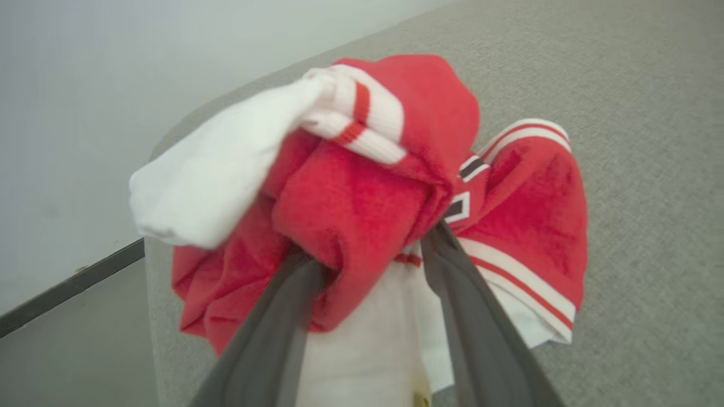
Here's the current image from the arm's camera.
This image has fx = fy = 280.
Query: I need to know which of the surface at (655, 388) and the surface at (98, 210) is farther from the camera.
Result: The surface at (98, 210)
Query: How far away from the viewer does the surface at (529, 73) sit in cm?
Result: Approx. 22.7 centimeters
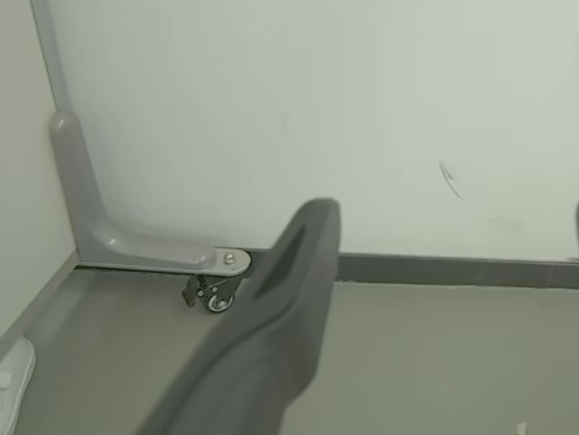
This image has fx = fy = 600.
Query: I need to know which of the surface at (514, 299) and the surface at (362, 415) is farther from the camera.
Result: The surface at (514, 299)
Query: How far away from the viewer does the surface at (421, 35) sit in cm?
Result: Approx. 65.3 centimeters
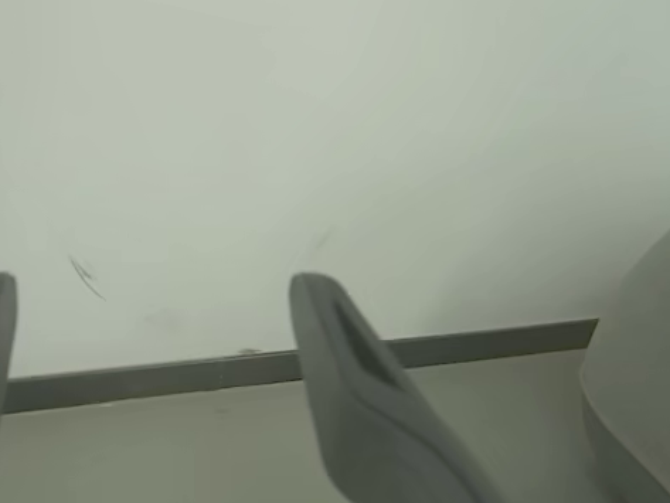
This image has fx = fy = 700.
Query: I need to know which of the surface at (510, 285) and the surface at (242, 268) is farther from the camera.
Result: The surface at (510, 285)
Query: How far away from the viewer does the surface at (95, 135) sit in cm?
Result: Approx. 63.1 centimeters
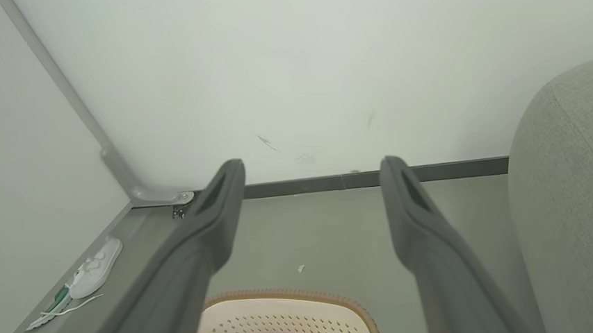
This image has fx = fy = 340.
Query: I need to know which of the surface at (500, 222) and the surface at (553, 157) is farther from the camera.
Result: The surface at (500, 222)
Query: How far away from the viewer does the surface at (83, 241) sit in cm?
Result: Approx. 85.6 centimeters
